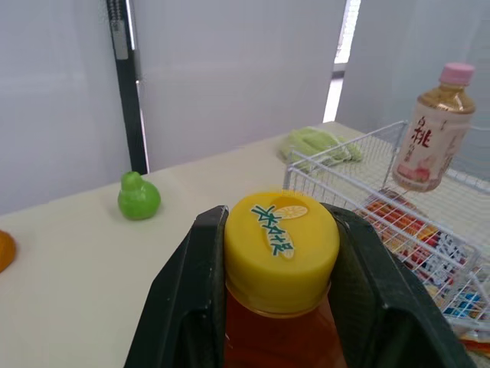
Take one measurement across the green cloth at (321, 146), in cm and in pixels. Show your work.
Actual span: about 19.8 cm
Opposite edges: (281, 142), (360, 150)
Apparent span = sqrt((360 - 281)^2 + (150 - 142)^2) = 79 px
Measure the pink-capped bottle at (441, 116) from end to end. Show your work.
Actual span: about 15.7 cm
Opposite edges: (415, 190), (461, 63)
Apparent span = sqrt((461 - 415)^2 + (190 - 63)^2) = 135 px
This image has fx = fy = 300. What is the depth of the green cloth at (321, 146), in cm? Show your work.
Distance from the camera = focal length * actual span / apparent span = 300 * 19.8 / 79 = 75.2 cm
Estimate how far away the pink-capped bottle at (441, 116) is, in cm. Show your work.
Distance from the camera = focal length * actual span / apparent span = 300 * 15.7 / 135 = 34.9 cm
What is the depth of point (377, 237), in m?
0.074
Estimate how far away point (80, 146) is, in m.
0.697
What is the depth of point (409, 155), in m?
0.383
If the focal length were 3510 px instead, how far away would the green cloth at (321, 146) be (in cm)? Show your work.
Distance from the camera = focal length * actual span / apparent span = 3510 * 19.8 / 79 = 879.7 cm
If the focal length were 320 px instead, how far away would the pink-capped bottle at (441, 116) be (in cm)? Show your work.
Distance from the camera = focal length * actual span / apparent span = 320 * 15.7 / 135 = 37.2 cm
